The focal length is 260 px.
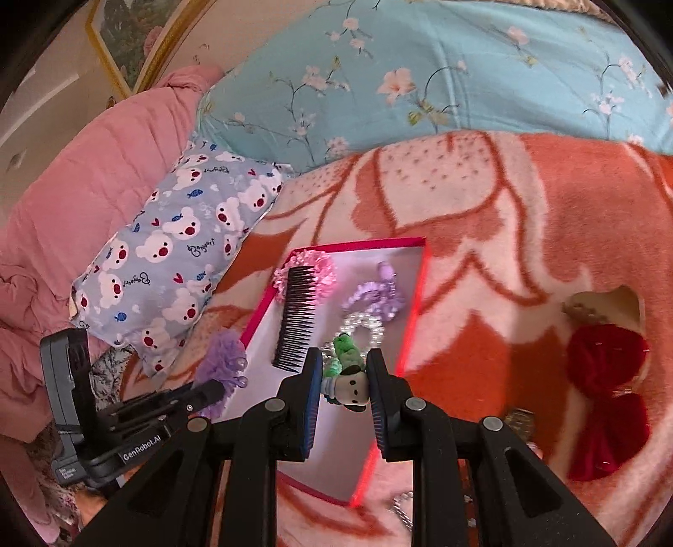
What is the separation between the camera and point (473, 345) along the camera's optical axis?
220mm

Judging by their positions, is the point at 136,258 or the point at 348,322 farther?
the point at 136,258

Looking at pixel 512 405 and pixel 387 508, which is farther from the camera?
pixel 512 405

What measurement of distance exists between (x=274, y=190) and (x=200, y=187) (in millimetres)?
178

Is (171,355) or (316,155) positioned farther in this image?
(316,155)

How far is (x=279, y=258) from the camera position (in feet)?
1.471

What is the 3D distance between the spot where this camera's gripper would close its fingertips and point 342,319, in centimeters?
17.3

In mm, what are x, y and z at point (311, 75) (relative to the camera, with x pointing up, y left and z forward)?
(381, 56, 347)

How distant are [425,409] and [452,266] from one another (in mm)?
243

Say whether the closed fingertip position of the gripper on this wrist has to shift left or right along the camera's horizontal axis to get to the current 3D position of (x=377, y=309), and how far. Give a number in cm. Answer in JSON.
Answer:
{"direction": "right", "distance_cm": 3.5}

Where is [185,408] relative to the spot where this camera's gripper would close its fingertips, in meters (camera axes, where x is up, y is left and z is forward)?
(-0.056, 0.121, 0.027)

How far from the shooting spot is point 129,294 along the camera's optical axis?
35.4 centimetres

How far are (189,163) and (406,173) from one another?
475mm

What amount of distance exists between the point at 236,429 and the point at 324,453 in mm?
176

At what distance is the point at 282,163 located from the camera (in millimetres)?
559

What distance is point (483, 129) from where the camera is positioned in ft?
0.996

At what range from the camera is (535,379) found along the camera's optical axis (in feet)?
0.576

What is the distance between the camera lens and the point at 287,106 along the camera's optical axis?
419 mm

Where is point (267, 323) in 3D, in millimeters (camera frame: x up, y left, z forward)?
(-49, 104, 350)

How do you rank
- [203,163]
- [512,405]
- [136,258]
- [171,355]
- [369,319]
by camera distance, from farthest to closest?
[203,163] → [171,355] → [136,258] → [369,319] → [512,405]

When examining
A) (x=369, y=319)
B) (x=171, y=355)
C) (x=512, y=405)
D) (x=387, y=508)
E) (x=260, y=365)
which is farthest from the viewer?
(x=171, y=355)

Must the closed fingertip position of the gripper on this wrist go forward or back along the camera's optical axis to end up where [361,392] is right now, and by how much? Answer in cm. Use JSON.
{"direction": "back", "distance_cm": 2.5}

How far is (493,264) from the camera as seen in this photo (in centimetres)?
26.0

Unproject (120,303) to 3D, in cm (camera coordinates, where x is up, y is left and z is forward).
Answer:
(-2.8, 41.0, 34.7)

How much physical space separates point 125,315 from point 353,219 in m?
0.452

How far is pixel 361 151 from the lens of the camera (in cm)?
44.6
